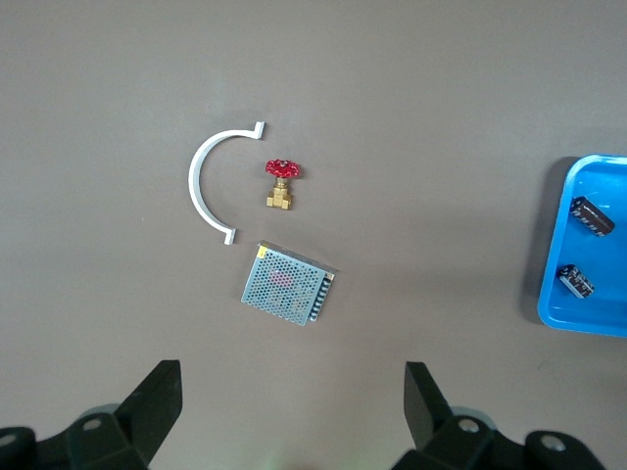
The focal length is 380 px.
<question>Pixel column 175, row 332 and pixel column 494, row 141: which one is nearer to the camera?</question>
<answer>Pixel column 494, row 141</answer>
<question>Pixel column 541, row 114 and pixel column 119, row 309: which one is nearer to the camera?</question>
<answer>Pixel column 541, row 114</answer>
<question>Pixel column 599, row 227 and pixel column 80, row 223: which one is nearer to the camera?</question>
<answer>Pixel column 599, row 227</answer>
